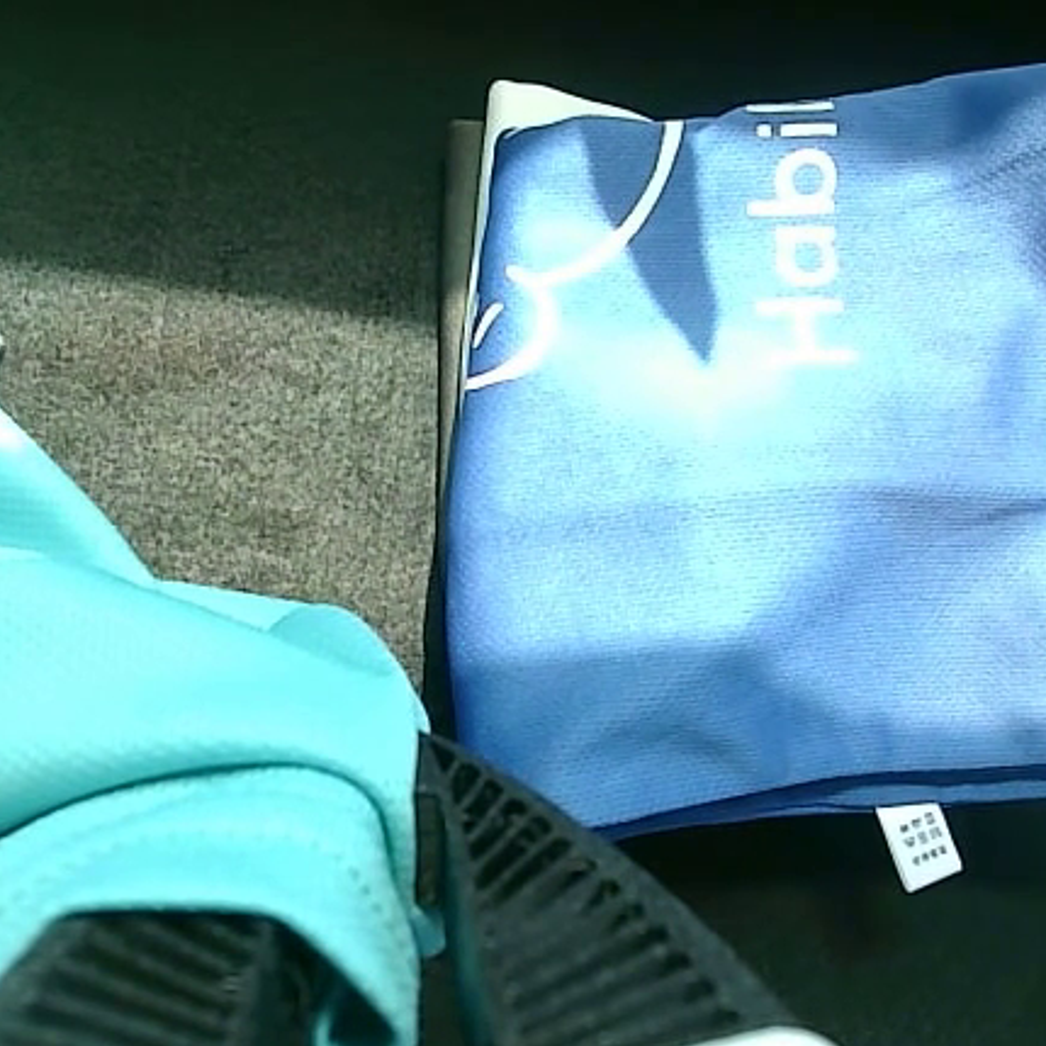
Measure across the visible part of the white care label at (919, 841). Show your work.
Physical size ≈ 1.3 cm
Opposite edges: (892, 852), (949, 831)
Size in the image = sqrt((949 - 892)^2 + (852 - 831)^2) = 61 px
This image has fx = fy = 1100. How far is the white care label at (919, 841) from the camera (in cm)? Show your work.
Distance = focal length * physical size / size in the image = 1100 * 1.3 / 61 = 23.4 cm
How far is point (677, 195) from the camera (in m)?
0.235
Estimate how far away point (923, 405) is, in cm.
22.4
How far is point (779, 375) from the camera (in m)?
0.225
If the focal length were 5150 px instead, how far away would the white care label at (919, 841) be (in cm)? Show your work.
Distance = focal length * physical size / size in the image = 5150 * 1.3 / 61 = 109.8 cm
